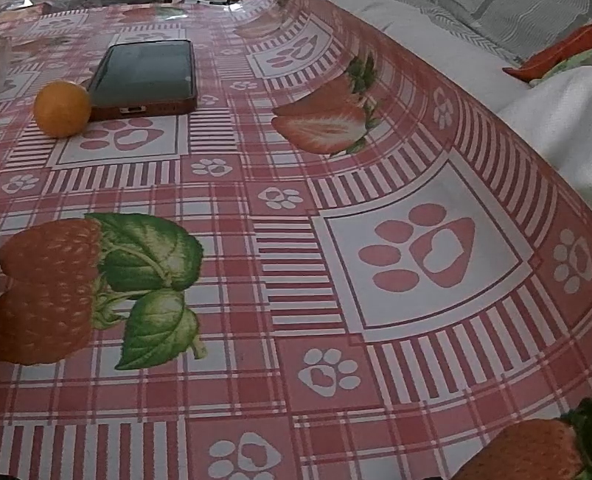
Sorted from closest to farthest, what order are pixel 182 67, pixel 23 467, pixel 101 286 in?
pixel 23 467 < pixel 101 286 < pixel 182 67

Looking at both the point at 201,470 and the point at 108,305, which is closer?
the point at 201,470

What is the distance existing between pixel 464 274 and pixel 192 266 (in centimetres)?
10.0

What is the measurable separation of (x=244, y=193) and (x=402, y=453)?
0.434 ft

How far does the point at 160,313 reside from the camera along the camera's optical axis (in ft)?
0.478

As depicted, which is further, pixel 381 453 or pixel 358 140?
pixel 358 140

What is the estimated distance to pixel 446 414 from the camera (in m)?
0.126

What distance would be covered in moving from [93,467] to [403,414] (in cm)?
9.1

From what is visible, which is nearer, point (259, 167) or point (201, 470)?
point (201, 470)

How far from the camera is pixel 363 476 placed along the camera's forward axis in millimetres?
110

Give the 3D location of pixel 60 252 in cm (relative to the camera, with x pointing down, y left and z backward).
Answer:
(0.2, 9.2, -16.3)

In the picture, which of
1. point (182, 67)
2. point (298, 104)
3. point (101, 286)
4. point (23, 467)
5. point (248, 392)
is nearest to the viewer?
point (23, 467)

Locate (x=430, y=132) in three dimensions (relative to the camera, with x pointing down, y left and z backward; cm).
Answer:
(-5.1, -6.2, -20.0)

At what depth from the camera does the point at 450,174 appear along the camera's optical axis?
0.602 feet

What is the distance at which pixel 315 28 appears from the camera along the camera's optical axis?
1.156 feet

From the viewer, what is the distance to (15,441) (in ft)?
0.331

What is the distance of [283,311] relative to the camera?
0.154m

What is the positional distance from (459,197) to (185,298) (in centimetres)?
11.4

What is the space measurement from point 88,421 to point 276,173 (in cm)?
15.0

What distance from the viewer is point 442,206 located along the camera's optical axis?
18.1cm

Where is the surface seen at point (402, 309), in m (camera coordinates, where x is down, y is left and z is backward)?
(0.023, -0.038, -0.157)

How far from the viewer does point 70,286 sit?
0.491 ft

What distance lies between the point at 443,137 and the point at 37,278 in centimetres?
17.6
